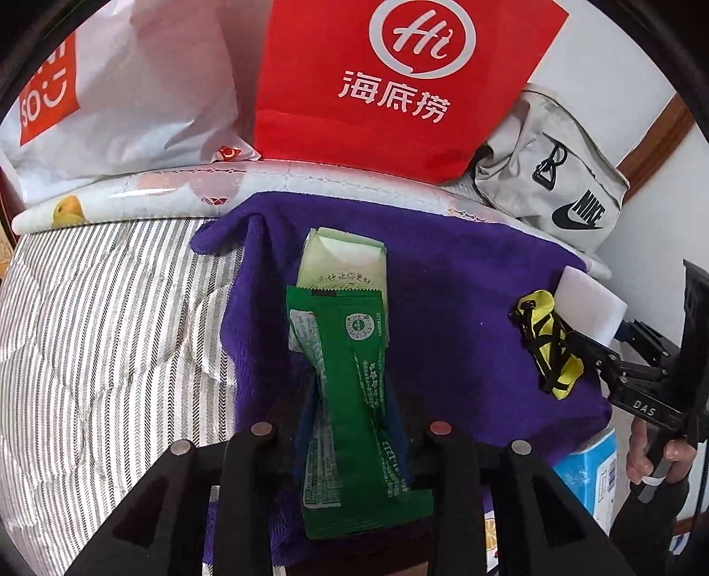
Which one is less deep in the scene, point (x=340, y=472) or point (x=422, y=169)? Answer in a sentence. Answer: Between point (x=422, y=169) and point (x=340, y=472), the nearer to the camera turns out to be point (x=340, y=472).
Looking at this photo, what's the depth of the green sachet at (x=354, y=399) in centimetres? Answer in a sentence. Answer: The green sachet at (x=354, y=399) is at a depth of 11.4 cm.
Judging from the image, how far is point (x=392, y=102) from the green sachet at (x=354, y=399) in centimetres? Answer in a sentence. Answer: Taking depth into account, point (x=392, y=102) and the green sachet at (x=354, y=399) are 22.5 cm apart.
What depth would a depth sensor at the camera report for the tissue pack at (x=342, y=261) in centimetres? Answer in a sentence. Answer: In this image, the depth of the tissue pack at (x=342, y=261) is roughly 15.9 cm.
Which object has the greater depth, point (x=392, y=102) or point (x=278, y=322)? Answer in a sentence. Answer: In terms of distance to the camera, between point (x=392, y=102) and point (x=278, y=322) the larger belongs to point (x=392, y=102).
Would point (x=280, y=228) be farther from the viewpoint than point (x=340, y=496)? Answer yes or no. Answer: yes
Not the pixel distance, the real one: how far is the tissue pack at (x=342, y=261) from point (x=340, y=496) in centimetres? Answer in a sentence. Answer: The real-world distance between the tissue pack at (x=342, y=261) and point (x=340, y=496) is approximately 12.4 cm.
What's the distance to point (x=272, y=465) from the camera position in centimetres? Answer in a sentence. Answer: Judging by eye, point (x=272, y=465) is 6.6 cm from the camera.
